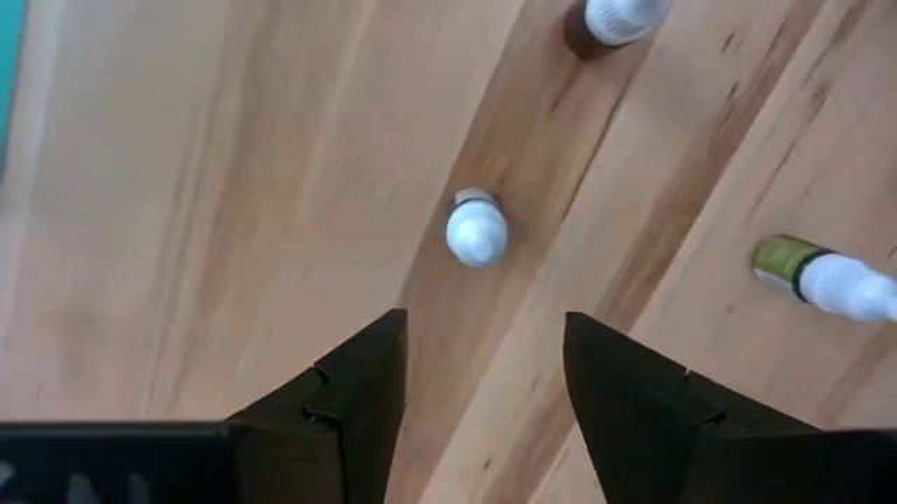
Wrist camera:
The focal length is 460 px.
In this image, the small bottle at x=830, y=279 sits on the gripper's right.
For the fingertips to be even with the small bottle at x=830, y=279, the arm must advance 30 millimetres.
